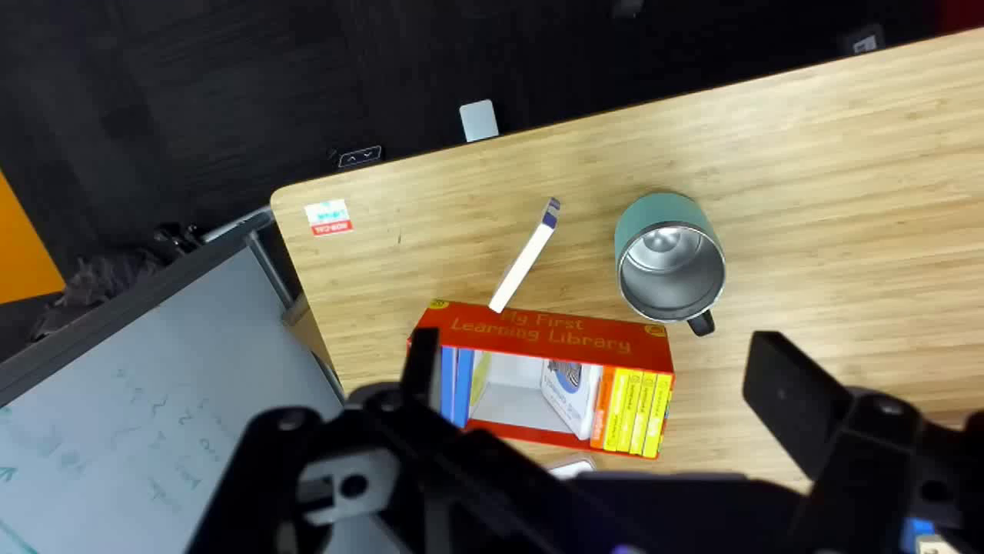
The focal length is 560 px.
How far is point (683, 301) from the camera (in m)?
0.520
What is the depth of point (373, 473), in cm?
11.4
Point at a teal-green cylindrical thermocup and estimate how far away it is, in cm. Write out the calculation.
Position in the image: (667, 245)
Endpoints: (669, 193), (669, 322)
Apparent size = 322 - 193 = 129 px
True size ≈ 12.2 cm
Depth = focal length × true size / apparent size = 560 × 12.2 / 129 = 53.0 cm
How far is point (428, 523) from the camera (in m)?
0.098
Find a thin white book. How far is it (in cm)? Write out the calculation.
Position in the image: (531, 251)
Endpoints: (493, 310), (559, 203)
Apparent size = √((559 - 493)² + (310 - 203)²) = 126 px
True size ≈ 12.5 cm
Depth = focal length × true size / apparent size = 560 × 12.5 / 126 = 55.6 cm
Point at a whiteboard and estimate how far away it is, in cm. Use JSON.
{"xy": [121, 433], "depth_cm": 100.3}
